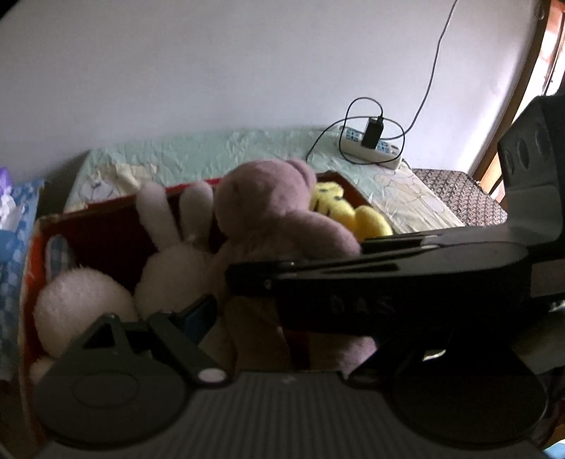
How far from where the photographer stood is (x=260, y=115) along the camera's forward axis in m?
0.58

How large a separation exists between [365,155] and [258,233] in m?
0.53

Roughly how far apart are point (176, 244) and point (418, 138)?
0.96 meters

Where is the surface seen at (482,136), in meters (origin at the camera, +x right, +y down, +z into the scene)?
(0.969, -0.502, 1.009)

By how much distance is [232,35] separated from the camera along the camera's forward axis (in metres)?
0.42

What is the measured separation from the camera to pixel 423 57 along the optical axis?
606 mm

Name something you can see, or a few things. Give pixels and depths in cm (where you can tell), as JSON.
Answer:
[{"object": "white power strip", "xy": [374, 148], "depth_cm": 58.1}, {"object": "box", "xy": [35, 247]}, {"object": "white bunny", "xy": [169, 254], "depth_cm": 16.2}]

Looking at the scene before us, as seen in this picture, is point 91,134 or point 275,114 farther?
point 275,114

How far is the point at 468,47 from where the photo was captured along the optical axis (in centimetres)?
60.5

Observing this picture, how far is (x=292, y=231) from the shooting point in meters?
0.14

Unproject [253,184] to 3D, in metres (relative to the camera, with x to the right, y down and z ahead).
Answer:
(-0.021, -0.028, 0.144)

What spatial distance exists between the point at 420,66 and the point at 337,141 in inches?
16.02

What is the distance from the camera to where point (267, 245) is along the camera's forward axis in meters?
0.14

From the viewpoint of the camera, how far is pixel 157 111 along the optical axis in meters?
0.47

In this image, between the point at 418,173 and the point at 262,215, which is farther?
the point at 418,173

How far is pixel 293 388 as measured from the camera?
5.6cm

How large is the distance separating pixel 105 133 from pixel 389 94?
76.8 cm

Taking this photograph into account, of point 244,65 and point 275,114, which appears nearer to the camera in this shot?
point 244,65
